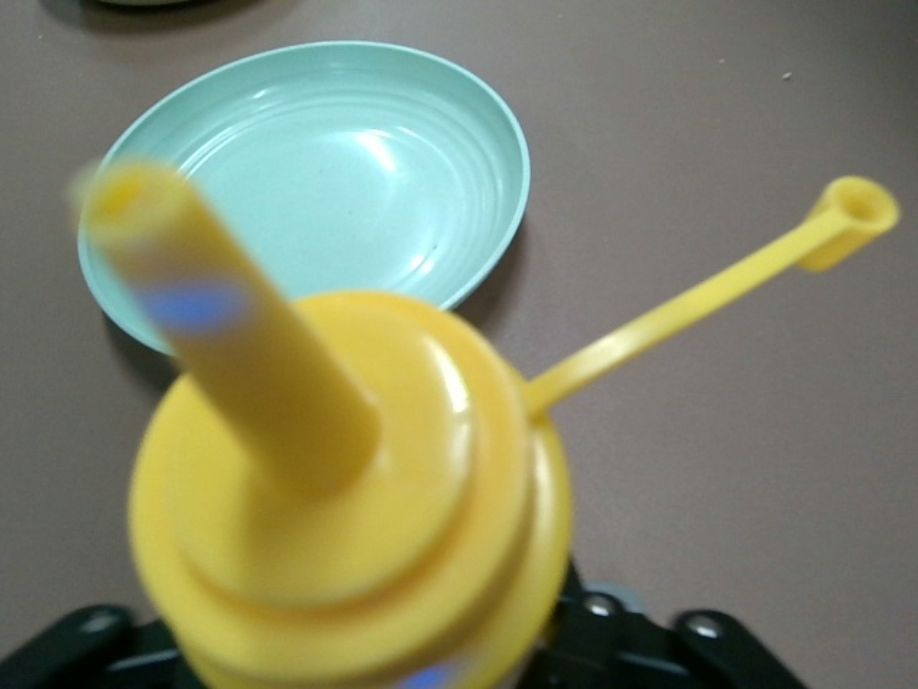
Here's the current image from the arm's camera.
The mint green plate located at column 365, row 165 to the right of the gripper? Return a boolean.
false

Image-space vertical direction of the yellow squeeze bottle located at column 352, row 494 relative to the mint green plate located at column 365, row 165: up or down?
down

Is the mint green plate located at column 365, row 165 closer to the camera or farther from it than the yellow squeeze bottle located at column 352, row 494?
farther

